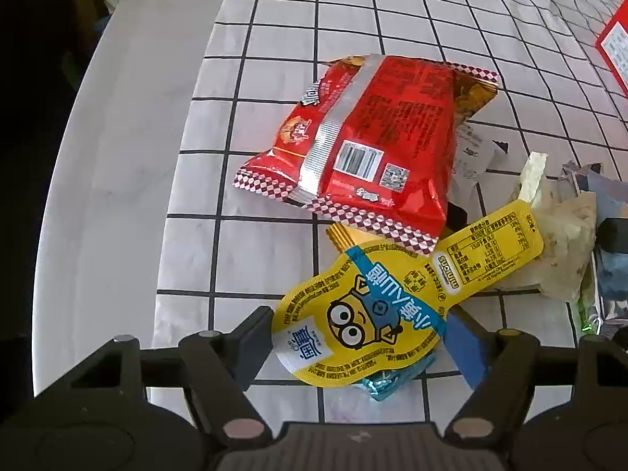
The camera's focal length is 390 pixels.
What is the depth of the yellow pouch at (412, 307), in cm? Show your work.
True size ≈ 4.5 cm
Edge pixels: (392, 242), (426, 352)
Size in the image = √((426 - 392)² + (352 - 242)²) = 115 px
Depth = focal length · true size / size in the image = 390 · 4.5 / 115 = 15.3 cm
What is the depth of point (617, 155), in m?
0.268
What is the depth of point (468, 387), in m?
0.166
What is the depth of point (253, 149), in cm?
20.0
